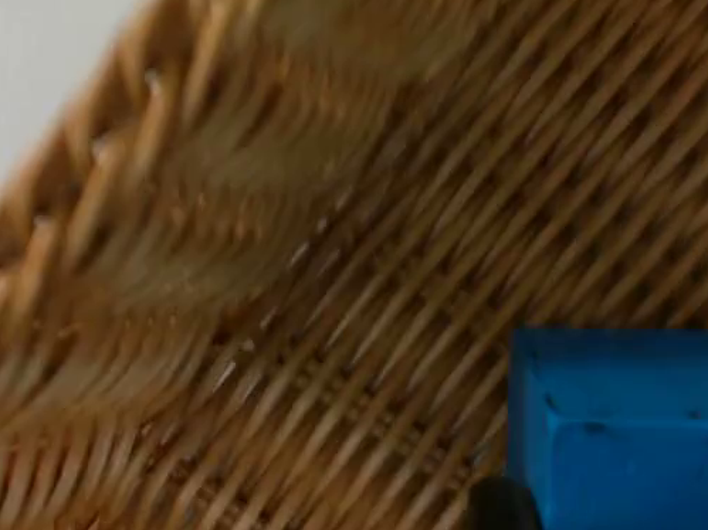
Operator: Find the distance between the surface at 538,258 and the camera. Give it in mm.
Robot: Approx. 155 millimeters.
Operator: Straight-line distance, the surface at 521,67 to the surface at 538,258? Give it in mm.
Robot: Approx. 34 millimeters.
Operator: What's the depth to the surface at 429,332? Give it in mm.
Robot: Approx. 158 millimeters.
Operator: Please report the distance between the lens and the surface at 521,67. Give it in mm.
Robot: Approx. 156 millimeters.
Operator: In this picture, how far from the camera is the surface at 9,101? Give it in mm.
Robot: Approx. 172 millimeters.
Operator: Need depth of the surface at 30,133 from the camera. Give it in mm.
Robot: Approx. 172 millimeters.
